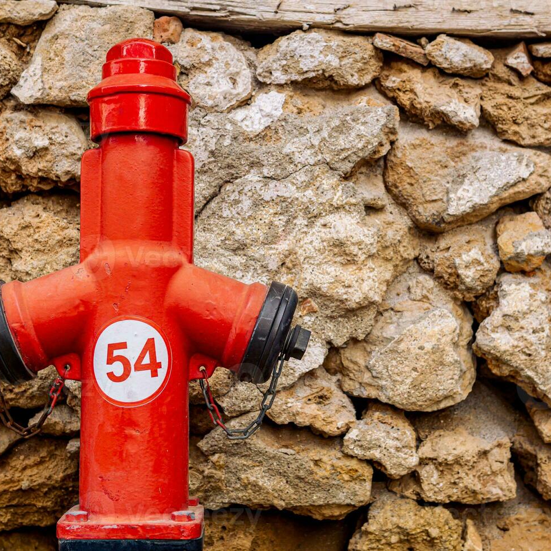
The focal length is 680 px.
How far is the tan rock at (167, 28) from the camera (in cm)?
224.4
